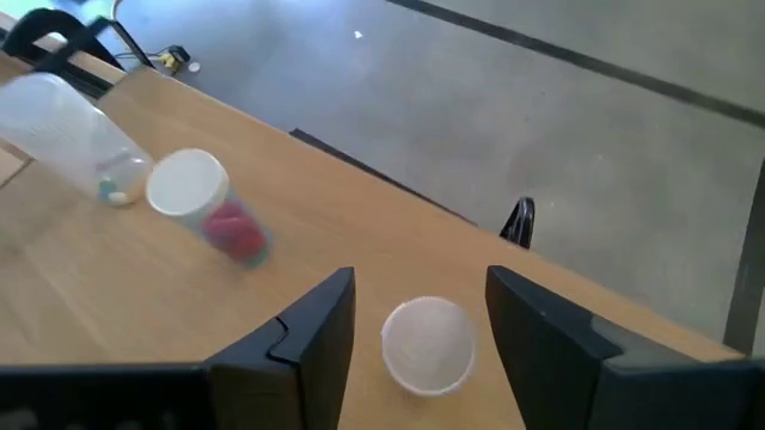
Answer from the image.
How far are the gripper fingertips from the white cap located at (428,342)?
1.7 cm
